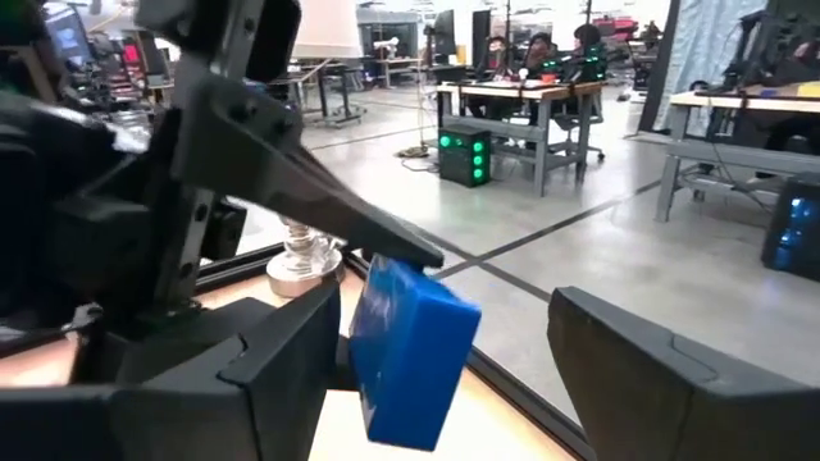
depth to the blue block at (408, 348):
8.6 cm.
sideways alignment to the blue block at (408, 348):
Left by 1.0 cm.
